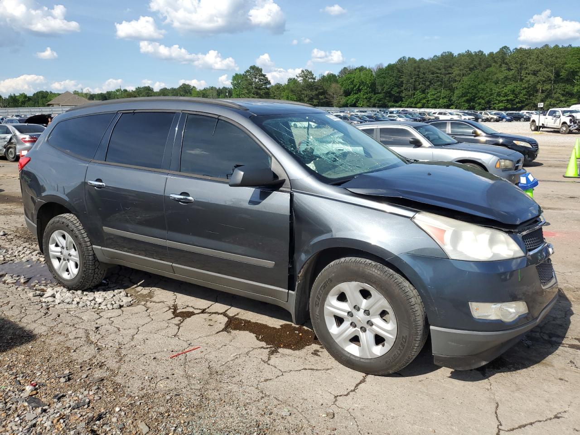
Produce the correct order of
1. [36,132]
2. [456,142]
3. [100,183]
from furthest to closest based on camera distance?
[36,132] → [456,142] → [100,183]

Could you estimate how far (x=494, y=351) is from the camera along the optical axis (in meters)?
2.99

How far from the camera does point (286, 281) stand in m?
3.53

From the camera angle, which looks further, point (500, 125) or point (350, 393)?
point (500, 125)

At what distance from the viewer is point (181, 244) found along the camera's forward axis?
13.0ft

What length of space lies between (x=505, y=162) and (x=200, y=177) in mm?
8274

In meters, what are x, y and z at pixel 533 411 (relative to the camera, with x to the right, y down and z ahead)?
(1.43, 1.14, 2.83)

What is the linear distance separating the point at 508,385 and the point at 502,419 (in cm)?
41

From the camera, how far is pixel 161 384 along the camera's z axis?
124 inches

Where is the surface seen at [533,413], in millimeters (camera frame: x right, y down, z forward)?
(1423, 1143, 2822)

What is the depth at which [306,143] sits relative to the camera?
12.5 ft

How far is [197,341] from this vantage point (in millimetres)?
3807

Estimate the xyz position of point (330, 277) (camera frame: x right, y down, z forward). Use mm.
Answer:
(273, 404, 3250)

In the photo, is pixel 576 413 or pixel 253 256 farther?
pixel 253 256

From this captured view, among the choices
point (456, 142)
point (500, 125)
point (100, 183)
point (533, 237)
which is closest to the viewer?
point (533, 237)

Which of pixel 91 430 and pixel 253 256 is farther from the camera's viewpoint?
pixel 253 256

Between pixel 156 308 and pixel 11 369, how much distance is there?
137 cm

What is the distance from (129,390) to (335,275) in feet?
4.96

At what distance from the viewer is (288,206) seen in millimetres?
3400

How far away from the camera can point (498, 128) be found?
44.3 m

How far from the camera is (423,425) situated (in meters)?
2.72

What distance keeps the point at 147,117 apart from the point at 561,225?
6249 mm

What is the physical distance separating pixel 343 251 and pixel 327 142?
1.10 metres
